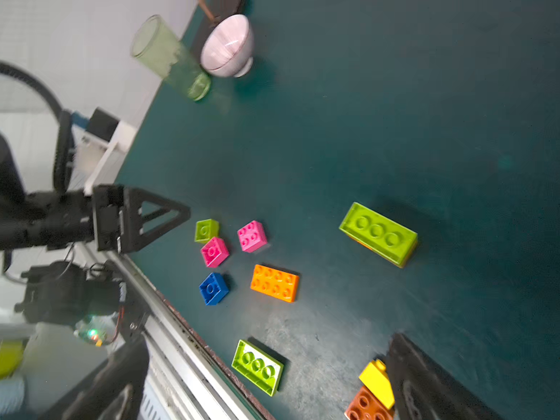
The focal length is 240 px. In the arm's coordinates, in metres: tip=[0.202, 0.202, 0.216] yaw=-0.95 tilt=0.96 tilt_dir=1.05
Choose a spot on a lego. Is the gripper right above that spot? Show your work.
Lego: at (372, 229)
Spot straight below the gripper: (363, 328)
Gap right in the picture ≈ 0.028 m
Gap up in the picture ≈ 0.089 m
Picture right, in the arm's axes = (cos(yaw), sin(yaw)) = (cos(-0.95), sin(-0.95)) = (0.582, -0.813)
Picture up, in the arm's axes = (-sin(yaw), cos(yaw)) = (0.813, 0.582)
Move = gap right × picture right + gap up × picture up = 0.028 × (0.582, -0.813) + 0.089 × (0.813, 0.582) = (0.089, 0.029) m
Target = tip + move = (0.202, 0.202) + (0.089, 0.029) = (0.291, 0.231) m
Length of the move = √(0.089² + 0.029²) = 0.094 m
Lined up (within 0.02 m)? 0.094 ≥ 0.02, so no
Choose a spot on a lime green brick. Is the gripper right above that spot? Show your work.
Lime green brick: at (207, 227)
Spot straight below the gripper: (363, 328)
Gap right in the picture ≈ -0.221 m
Gap up in the picture ≈ 0.136 m
Picture right, in the arm's axes = (cos(yaw), sin(yaw)) = (cos(-0.95), sin(-0.95)) = (0.582, -0.813)
Picture up, in the arm's axes = (-sin(yaw), cos(yaw)) = (0.813, 0.582)
Move = gap right × picture right + gap up × picture up = -0.221 × (0.582, -0.813) + 0.136 × (0.813, 0.582) = (-0.018, 0.259) m
Target = tip + move = (0.202, 0.202) + (-0.018, 0.259) = (0.184, 0.461) m
Length of the move = √((-0.018)² + 0.259²) = 0.260 m
Lined up (within 0.02 m)? 0.260 ≥ 0.02, so no
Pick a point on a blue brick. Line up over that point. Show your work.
Blue brick: at (214, 288)
Spot straight below the gripper: (363, 328)
Gap right in the picture ≈ -0.195 m
Gap up in the picture ≈ 0.044 m
Picture right, in the arm's axes = (cos(yaw), sin(yaw)) = (cos(-0.95), sin(-0.95)) = (0.582, -0.813)
Picture up, in the arm's axes = (-sin(yaw), cos(yaw)) = (0.813, 0.582)
Move = gap right × picture right + gap up × picture up = -0.195 × (0.582, -0.813) + 0.044 × (0.813, 0.582) = (-0.078, 0.184) m
Target = tip + move = (0.202, 0.202) + (-0.078, 0.184) = (0.124, 0.386) m
Length of the move = √((-0.078)² + 0.184²) = 0.200 m
Lined up to begin with (within 0.02 m)? 0.200 ≥ 0.02, so no
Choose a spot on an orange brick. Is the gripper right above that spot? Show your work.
Orange brick: at (274, 282)
Spot straight below the gripper: (363, 328)
Gap right in the picture ≈ -0.101 m
Gap up in the picture ≈ 0.049 m
Picture right, in the arm's axes = (cos(yaw), sin(yaw)) = (cos(-0.95), sin(-0.95)) = (0.582, -0.813)
Picture up, in the arm's axes = (-sin(yaw), cos(yaw)) = (0.813, 0.582)
Move = gap right × picture right + gap up × picture up = -0.101 × (0.582, -0.813) + 0.049 × (0.813, 0.582) = (-0.019, 0.111) m
Target = tip + move = (0.202, 0.202) + (-0.019, 0.111) = (0.183, 0.313) m
Length of the move = √((-0.019)² + 0.111²) = 0.113 m
Lined up (within 0.02 m)? 0.113 ≥ 0.02, so no
